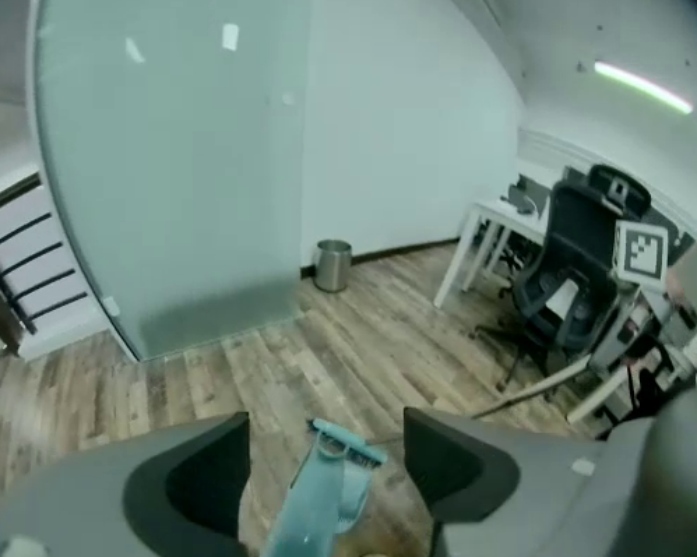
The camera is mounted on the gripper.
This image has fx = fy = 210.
Operator: Camera-to-surface at (429, 137) range in centimeters?
Robot: 159 cm.
Operator: camera distance: the surface at (165, 292) less than the surface at (497, 186)? Yes or no?
Robot: Yes.
Operator: Does the surface at (273, 447) appear closer to the camera than the surface at (446, 291) in this picture? Yes or no?
Robot: Yes.
Operator: depth from camera for the surface at (235, 292)
Report lengths in centimeters.
Robot: 86 cm.
Operator: What's the depth to the surface at (298, 398) in centimeters?
Robot: 74 cm.
